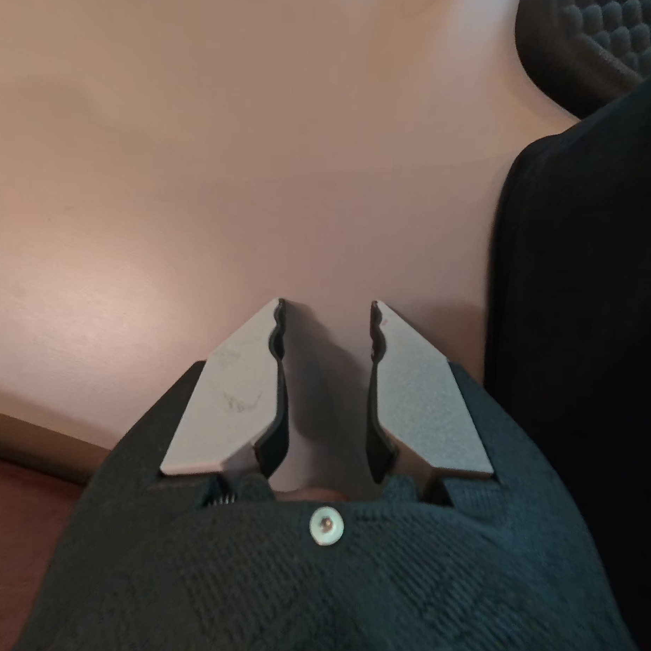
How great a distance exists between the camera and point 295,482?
15.6 centimetres

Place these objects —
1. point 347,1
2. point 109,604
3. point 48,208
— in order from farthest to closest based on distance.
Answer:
1. point 347,1
2. point 48,208
3. point 109,604

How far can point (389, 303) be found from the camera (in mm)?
166

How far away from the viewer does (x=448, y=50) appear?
17.6cm

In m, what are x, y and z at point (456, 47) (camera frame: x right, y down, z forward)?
(0.082, -0.172, 0.177)

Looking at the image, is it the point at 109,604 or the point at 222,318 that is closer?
the point at 109,604

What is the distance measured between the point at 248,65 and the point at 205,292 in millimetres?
126

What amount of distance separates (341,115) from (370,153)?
2.7cm

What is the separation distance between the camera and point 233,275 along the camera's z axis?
6.01 inches

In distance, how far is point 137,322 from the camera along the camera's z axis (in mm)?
145

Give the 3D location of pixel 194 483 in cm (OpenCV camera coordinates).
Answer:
(-2.8, 3.4, 6.0)

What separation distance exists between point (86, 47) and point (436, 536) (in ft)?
0.795

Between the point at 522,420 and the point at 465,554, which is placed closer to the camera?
the point at 465,554

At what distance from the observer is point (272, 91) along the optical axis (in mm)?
158

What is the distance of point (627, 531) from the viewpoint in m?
0.109

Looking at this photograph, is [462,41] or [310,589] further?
[462,41]

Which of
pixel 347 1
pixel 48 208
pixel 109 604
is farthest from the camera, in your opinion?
pixel 347 1

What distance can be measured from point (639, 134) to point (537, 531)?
156mm

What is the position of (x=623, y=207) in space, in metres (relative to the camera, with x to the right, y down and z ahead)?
(0.122, -0.048, 0.114)

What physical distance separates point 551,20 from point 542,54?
0.015 m

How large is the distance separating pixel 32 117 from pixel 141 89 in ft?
0.169

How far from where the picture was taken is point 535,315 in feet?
0.483

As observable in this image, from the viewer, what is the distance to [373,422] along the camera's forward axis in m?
0.073
